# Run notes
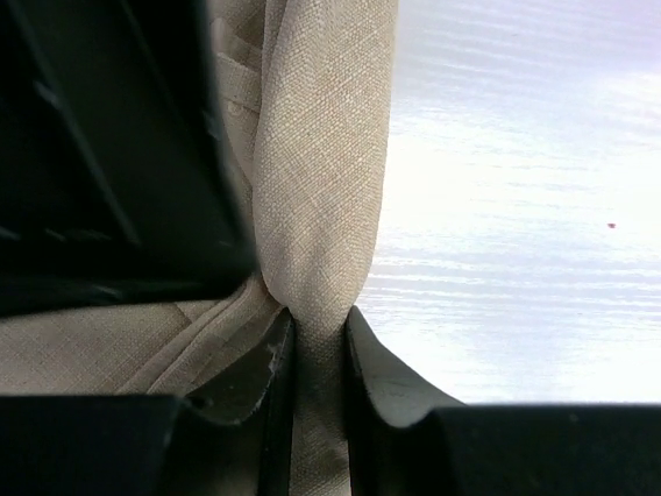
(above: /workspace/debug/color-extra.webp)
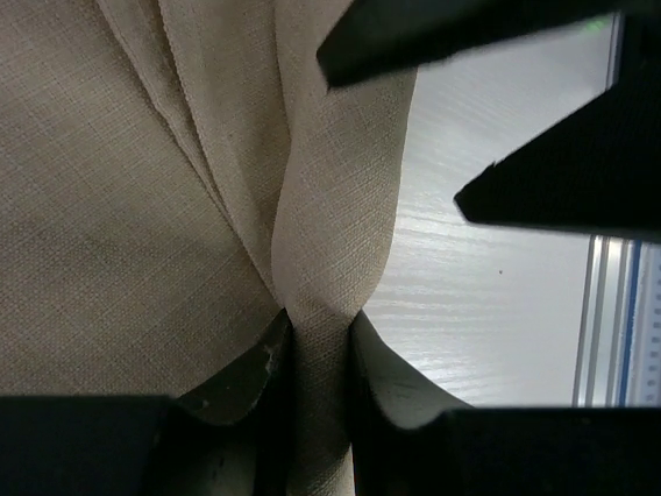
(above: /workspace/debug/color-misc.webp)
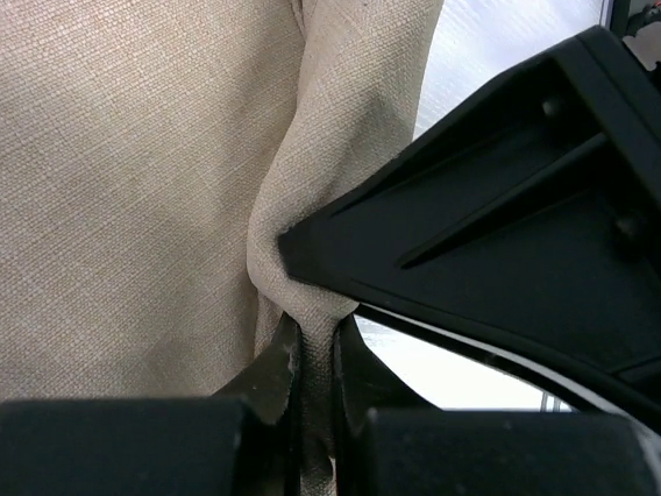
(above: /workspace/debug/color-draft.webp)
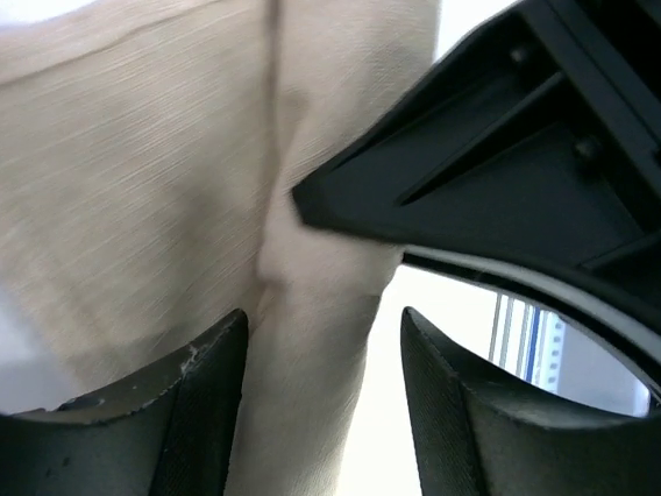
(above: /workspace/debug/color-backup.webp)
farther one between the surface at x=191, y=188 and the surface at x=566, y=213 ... the surface at x=191, y=188
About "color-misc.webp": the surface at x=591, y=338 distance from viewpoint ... 28.9 cm
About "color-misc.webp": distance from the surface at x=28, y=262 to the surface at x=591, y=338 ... 30.5 cm
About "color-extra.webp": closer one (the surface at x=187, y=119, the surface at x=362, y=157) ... the surface at x=187, y=119
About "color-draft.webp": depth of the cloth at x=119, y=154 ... 11.9 cm
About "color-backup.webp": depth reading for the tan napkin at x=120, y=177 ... 11.9 cm
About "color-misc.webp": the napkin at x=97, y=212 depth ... 11.6 cm
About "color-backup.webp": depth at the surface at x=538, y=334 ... 34.2 cm
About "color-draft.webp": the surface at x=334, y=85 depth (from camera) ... 12.4 cm
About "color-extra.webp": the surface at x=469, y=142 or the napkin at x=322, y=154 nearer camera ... the napkin at x=322, y=154
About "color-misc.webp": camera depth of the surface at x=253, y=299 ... 14.4 cm
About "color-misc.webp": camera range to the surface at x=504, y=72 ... 22.2 cm
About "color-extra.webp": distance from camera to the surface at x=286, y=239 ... 13.0 cm
